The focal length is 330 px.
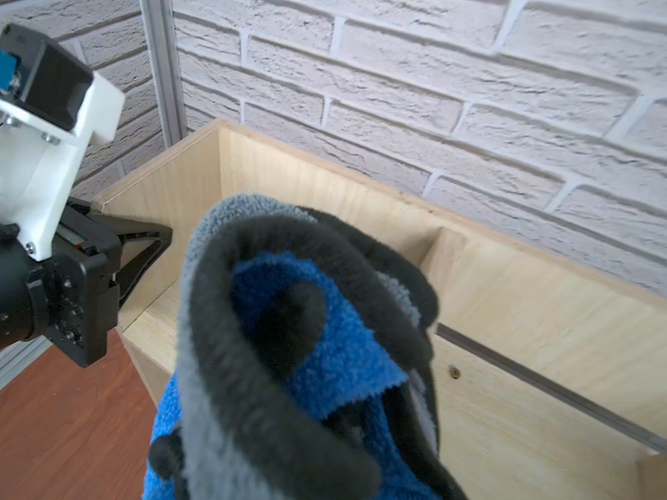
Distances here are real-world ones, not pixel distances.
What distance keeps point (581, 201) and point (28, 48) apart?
0.514m

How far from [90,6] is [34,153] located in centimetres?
41.7

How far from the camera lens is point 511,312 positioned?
24.5 centimetres

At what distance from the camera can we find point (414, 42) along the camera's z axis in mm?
389

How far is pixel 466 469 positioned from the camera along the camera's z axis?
0.791 feet

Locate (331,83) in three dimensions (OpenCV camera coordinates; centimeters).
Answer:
(-0.7, -20.9, 45.3)

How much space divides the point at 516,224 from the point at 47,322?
50.8 cm

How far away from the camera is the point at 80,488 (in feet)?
1.171

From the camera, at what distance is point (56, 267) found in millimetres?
144

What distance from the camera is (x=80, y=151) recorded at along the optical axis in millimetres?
142

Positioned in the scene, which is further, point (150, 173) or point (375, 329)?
point (150, 173)

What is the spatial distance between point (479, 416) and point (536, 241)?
0.954 feet

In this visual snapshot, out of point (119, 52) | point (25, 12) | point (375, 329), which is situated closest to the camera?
point (375, 329)

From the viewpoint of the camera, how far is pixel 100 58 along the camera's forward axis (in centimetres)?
44.1

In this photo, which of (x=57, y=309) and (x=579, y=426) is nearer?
(x=57, y=309)

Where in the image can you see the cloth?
[279, 373]

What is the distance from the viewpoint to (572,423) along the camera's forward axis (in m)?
0.275

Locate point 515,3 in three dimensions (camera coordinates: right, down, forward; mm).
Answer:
(166, -216, 347)
